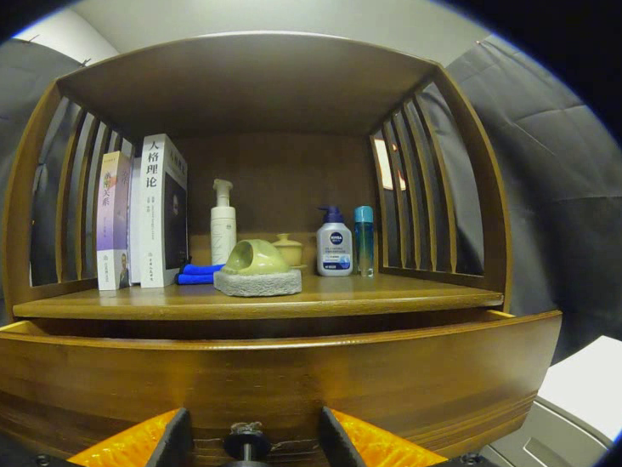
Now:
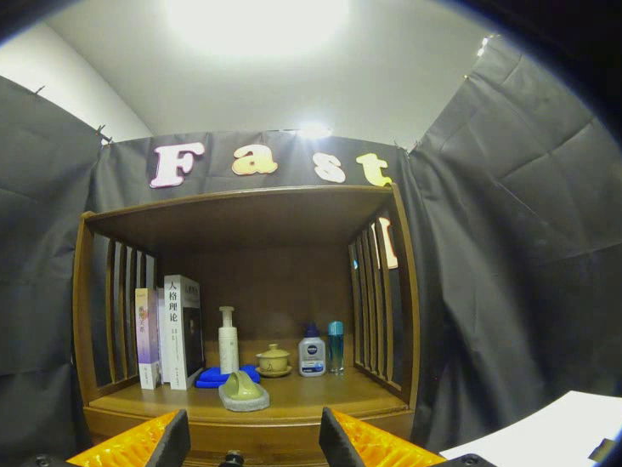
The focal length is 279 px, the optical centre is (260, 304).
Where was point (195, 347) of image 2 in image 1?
[177, 235]
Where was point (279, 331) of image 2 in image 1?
[289, 224]
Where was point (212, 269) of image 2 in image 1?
[203, 151]
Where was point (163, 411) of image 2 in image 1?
[122, 304]
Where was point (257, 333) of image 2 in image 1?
[260, 226]
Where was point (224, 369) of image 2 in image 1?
[218, 260]
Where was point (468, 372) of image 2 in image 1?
hidden
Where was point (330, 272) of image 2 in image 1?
[350, 161]
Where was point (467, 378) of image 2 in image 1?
hidden
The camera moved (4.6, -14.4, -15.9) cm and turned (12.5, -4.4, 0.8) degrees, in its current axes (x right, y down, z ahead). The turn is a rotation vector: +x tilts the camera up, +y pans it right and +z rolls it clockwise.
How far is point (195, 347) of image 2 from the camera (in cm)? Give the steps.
Match in image 1: (177, 235)
Lens distortion: too large to triangulate
Estimated depth ≈ 61.7 cm
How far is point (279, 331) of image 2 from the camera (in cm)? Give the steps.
Match in image 1: (289, 224)
Lens distortion: too large to triangulate
Estimated depth ≈ 71.2 cm
